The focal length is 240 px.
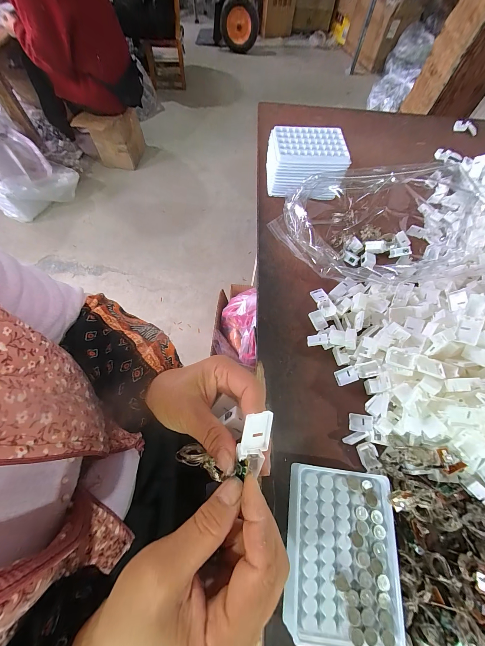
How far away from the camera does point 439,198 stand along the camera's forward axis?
468 millimetres

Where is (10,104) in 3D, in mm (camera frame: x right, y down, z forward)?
(-1177, -1113, 1241)

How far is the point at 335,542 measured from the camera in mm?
230

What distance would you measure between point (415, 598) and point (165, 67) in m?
2.997

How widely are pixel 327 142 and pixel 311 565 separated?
58.5cm

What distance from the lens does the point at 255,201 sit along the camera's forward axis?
4.816 feet

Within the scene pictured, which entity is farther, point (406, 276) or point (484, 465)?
point (406, 276)

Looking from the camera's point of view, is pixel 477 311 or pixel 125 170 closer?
pixel 477 311

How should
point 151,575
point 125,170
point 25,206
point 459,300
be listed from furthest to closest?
point 125,170 → point 25,206 → point 459,300 → point 151,575

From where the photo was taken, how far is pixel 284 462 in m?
0.282

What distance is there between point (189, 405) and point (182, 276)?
1.116m

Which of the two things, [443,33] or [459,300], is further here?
[443,33]

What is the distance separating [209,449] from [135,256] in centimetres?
131.6

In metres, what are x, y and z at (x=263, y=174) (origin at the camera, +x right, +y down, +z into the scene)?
(0.042, -0.293, 0.481)

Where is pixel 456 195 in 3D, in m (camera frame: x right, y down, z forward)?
(0.391, -0.233, 0.446)

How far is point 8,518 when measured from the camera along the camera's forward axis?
17.7 centimetres

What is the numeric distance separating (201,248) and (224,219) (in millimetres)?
252

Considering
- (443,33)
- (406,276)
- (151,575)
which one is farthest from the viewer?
(443,33)

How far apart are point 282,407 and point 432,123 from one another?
0.784 m

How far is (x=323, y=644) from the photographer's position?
0.201 m

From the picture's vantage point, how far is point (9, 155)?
1.244 meters

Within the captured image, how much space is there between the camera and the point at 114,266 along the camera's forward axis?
1.257m

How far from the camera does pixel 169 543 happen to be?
140mm
